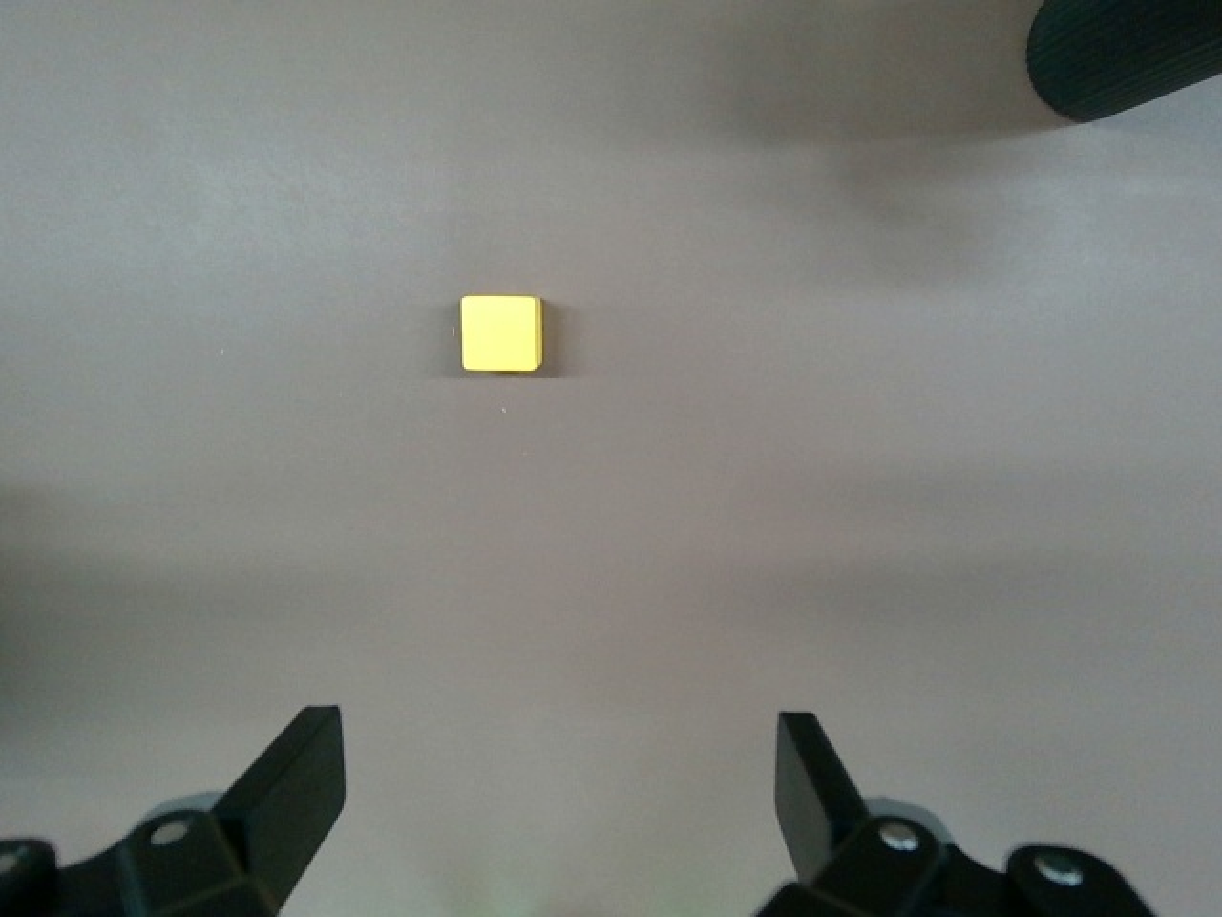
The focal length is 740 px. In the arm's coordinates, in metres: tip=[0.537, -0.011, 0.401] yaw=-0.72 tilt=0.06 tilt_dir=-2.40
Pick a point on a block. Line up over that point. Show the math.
Block: at (503, 331)
Where the gripper would land: (599, 446)
Error right in the picture ≈ -0.062 m
Error up in the picture ≈ 0.088 m
Picture right, in the arm's axes = (cos(yaw), sin(yaw)) = (cos(-0.72), sin(-0.72)) = (0.752, -0.659)
Picture up, in the arm's axes = (-sin(yaw), cos(yaw)) = (0.659, 0.752)
Move = error right · picture right + error up · picture up = -0.062 · (0.752, -0.659) + 0.088 · (0.659, 0.752) = (0.011, 0.107) m
Target = tip + move = (0.537, -0.011) + (0.011, 0.107) = (0.548, 0.096) m
Length of the move = √(0.011² + 0.107²) = 0.108 m
Already lined up (within 0.02 m)? 0.108 ≥ 0.02, so no
